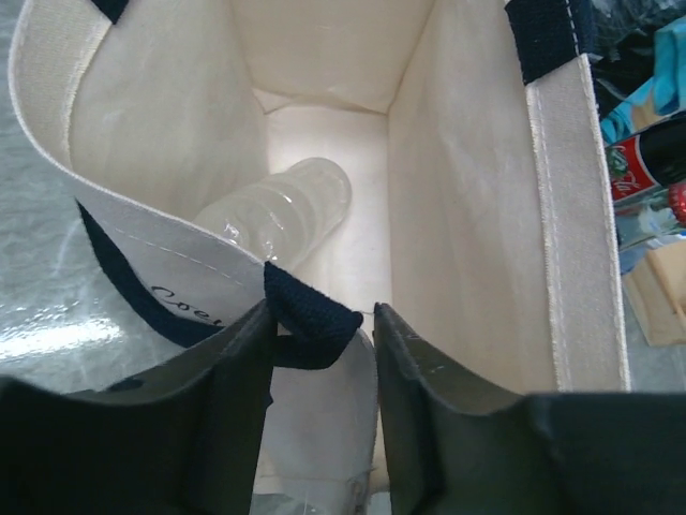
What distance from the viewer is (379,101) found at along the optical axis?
15.24 inches

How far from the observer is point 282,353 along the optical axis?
0.152 metres

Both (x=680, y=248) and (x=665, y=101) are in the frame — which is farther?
(x=680, y=248)

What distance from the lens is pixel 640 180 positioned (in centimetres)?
38.2

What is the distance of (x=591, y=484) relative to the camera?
0.029m

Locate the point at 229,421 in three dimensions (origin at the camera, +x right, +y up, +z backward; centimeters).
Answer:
(-2.3, -3.3, -8.6)

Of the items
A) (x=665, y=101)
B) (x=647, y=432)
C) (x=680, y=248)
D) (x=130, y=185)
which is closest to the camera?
(x=647, y=432)

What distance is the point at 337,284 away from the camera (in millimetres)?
382

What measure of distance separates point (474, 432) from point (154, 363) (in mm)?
320

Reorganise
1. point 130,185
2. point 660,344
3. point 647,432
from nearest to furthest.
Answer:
point 647,432
point 130,185
point 660,344

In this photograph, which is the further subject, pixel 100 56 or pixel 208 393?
pixel 100 56

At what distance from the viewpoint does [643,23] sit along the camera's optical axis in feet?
1.271

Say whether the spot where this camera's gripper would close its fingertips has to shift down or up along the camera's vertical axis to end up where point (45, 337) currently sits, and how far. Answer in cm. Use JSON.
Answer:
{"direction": "down", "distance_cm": 3.7}

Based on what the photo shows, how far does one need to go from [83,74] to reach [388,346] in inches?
5.95

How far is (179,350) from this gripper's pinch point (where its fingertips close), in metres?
0.221

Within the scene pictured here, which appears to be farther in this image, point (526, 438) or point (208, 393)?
point (208, 393)

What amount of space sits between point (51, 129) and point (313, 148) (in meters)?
0.278

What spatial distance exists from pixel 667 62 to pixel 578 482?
53.3cm

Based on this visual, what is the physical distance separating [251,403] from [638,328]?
2.150 feet

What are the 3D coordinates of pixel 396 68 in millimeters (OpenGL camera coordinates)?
(44, 156, -340)

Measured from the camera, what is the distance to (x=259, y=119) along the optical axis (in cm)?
36.8

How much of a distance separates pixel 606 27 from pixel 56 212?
510 millimetres

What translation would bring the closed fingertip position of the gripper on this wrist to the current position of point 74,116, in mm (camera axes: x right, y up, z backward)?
(-93, 71, -5)

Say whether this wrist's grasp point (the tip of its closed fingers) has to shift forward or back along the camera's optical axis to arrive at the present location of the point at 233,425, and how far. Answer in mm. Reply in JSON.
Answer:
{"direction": "back", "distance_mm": 60}

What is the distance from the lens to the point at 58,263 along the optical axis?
0.306 m

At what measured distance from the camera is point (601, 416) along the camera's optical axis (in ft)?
0.105

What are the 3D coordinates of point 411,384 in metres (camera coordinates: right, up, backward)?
(0.013, -0.023, -0.077)
